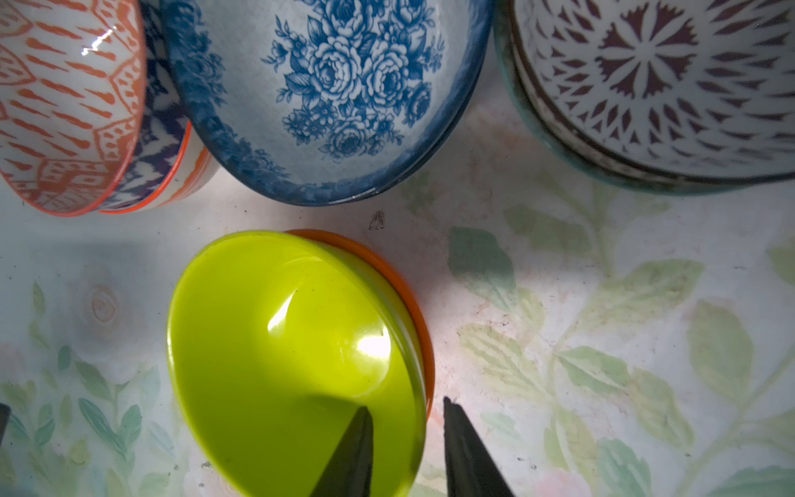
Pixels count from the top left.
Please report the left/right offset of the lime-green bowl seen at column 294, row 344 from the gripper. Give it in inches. Left by 2.2 inches.
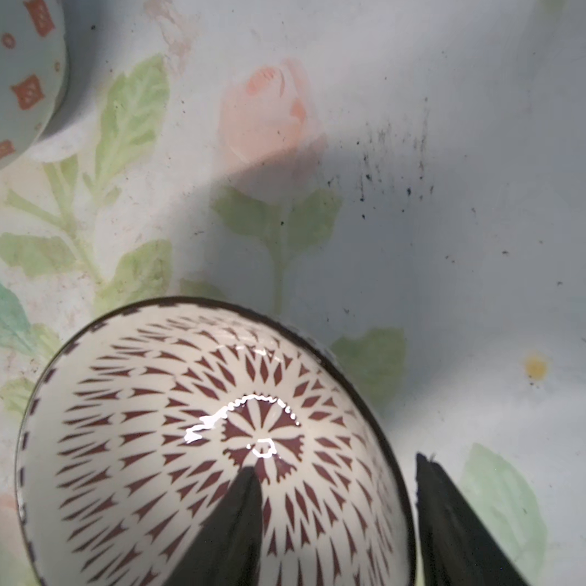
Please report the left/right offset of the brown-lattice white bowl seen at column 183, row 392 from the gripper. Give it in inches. Left by 2.2 inches.
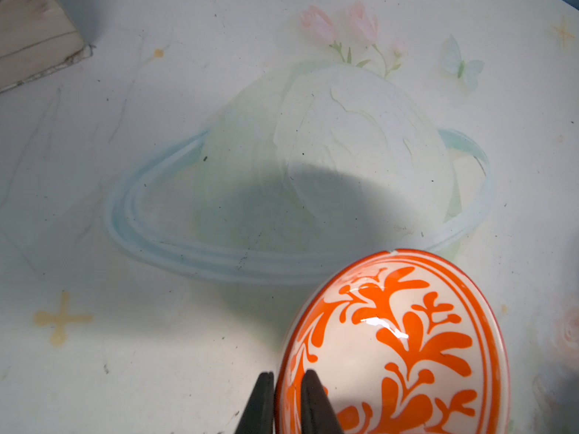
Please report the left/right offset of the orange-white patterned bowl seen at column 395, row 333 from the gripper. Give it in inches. Right by 2.4 inches.
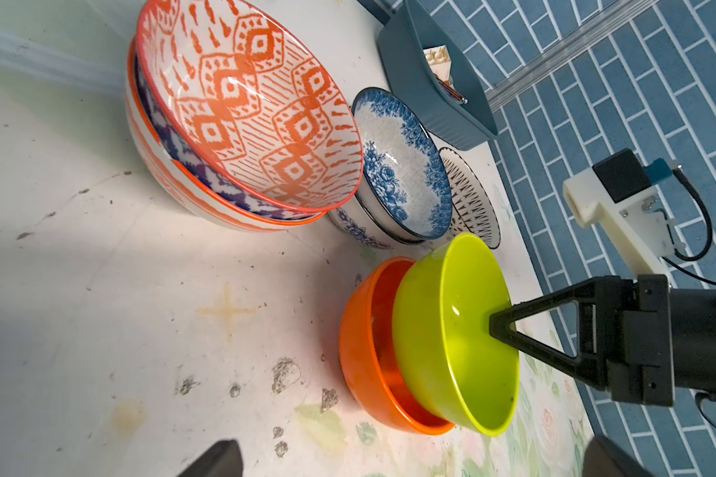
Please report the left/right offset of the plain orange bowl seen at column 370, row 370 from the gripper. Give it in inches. Left by 0.9 inches.
